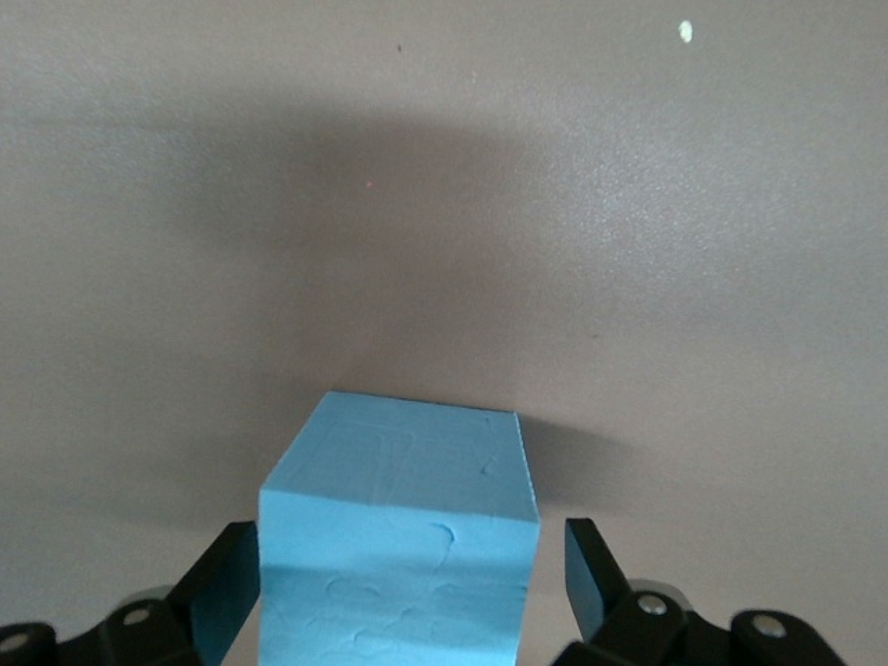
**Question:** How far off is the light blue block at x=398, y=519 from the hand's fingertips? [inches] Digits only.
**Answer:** 2.1

